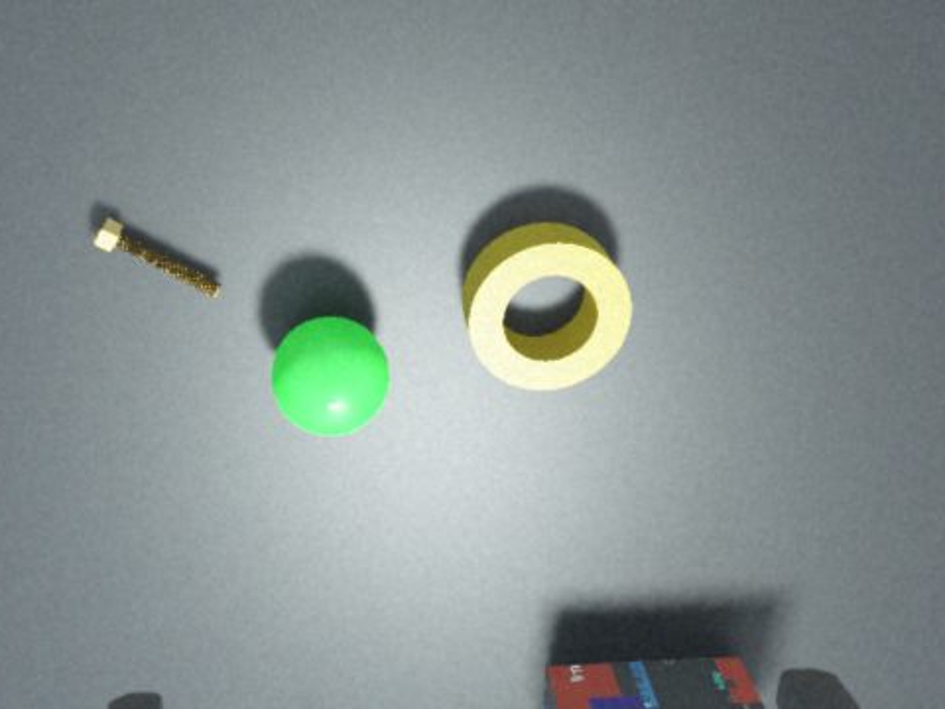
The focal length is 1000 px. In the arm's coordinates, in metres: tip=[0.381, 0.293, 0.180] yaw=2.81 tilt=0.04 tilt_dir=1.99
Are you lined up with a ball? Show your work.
Ball: at (329, 377)
Where the gripper would land: (366, 139)
Error right in the image ≈ -0.015 m
Error up in the image ≈ -0.066 m
Image right, in the arm's axes = (cos(yaw), sin(yaw)) = (cos(2.81), sin(2.81)) = (-0.946, 0.326)
Image up, in the arm's axes = (-sin(yaw), cos(yaw)) = (-0.326, -0.946)
Move = error right × image right + error up × image up = -0.015 × (-0.946, 0.326) + (-0.066) × (-0.326, -0.946) = (0.036, 0.058) m
New position = tip + move = (0.381, 0.293) + (0.036, 0.058) = (0.417, 0.351) m
Length of the move = √(0.036² + 0.058²) = 0.068 m
Lined up (within 0.02 m)? 0.068 ≥ 0.02, so no
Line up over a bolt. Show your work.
Bolt: at (150, 257)
Where the gripper would land: (366, 139)
Error right in the image ≈ -0.073 m
Error up in the image ≈ -0.035 m
Image right, in the arm's axes = (cos(yaw), sin(yaw)) = (cos(2.81), sin(2.81)) = (-0.946, 0.326)
Image up, in the arm's axes = (-sin(yaw), cos(yaw)) = (-0.326, -0.946)
Move = error right × image right + error up × image up = -0.073 × (-0.946, 0.326) + (-0.035) × (-0.326, -0.946) = (0.080, 0.009) m
New position = tip + move = (0.381, 0.293) + (0.080, 0.009) = (0.461, 0.302) m
Length of the move = √(0.080² + 0.009²) = 0.081 m
Lined up already (within 0.02 m)? 0.081 ≥ 0.02, so no
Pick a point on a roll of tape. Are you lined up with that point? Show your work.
Roll of tape: at (558, 347)
Where the gripper would land: (366, 139)
Error right in the image ≈ 0.063 m
Error up in the image ≈ -0.073 m
Image right, in the arm's axes = (cos(yaw), sin(yaw)) = (cos(2.81), sin(2.81)) = (-0.946, 0.326)
Image up, in the arm's axes = (-sin(yaw), cos(yaw)) = (-0.326, -0.946)
Move = error right × image right + error up × image up = 0.063 × (-0.946, 0.326) + (-0.073) × (-0.326, -0.946) = (-0.036, 0.090) m
New position = tip + move = (0.381, 0.293) + (-0.036, 0.090) = (0.345, 0.383) m
Length of the move = √((-0.036)² + 0.090²) = 0.097 m
Lined up (within 0.02 m)? 0.097 ≥ 0.02, so no
